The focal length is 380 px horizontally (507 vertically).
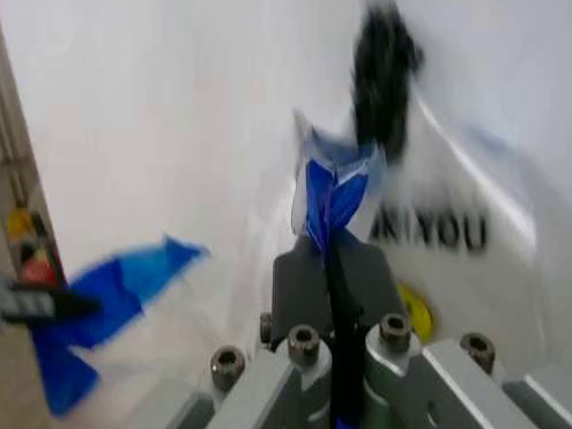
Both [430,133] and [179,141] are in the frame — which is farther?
[179,141]

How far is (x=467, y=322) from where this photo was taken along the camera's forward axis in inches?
15.83

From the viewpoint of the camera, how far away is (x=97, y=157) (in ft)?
2.384

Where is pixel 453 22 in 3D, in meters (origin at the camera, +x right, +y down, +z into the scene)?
(0.180, -0.155, 0.410)

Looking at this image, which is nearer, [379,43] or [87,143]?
[379,43]

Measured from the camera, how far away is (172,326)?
2.341ft

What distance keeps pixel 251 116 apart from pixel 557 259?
0.399 metres

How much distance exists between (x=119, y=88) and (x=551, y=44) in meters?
0.627

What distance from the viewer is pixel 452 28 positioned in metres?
0.411

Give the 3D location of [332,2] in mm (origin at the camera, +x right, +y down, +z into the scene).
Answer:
(56, -193, 466)

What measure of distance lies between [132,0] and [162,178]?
0.717 feet

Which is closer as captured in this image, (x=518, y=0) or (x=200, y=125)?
(x=518, y=0)

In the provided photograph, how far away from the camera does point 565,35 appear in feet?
1.208

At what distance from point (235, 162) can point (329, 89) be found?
0.172m

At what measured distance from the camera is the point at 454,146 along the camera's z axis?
15.10 inches

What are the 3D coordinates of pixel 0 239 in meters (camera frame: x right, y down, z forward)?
(-1.524, 0.102, 1.962)

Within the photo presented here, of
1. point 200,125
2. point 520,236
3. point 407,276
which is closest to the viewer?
point 520,236

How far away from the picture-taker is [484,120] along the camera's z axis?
412 millimetres

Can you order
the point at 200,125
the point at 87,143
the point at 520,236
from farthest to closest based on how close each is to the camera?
the point at 87,143 → the point at 200,125 → the point at 520,236

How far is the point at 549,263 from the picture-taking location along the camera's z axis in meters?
0.405

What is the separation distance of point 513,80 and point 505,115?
0.088 ft

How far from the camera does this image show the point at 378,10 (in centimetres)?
42.8

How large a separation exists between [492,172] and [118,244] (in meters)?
0.663
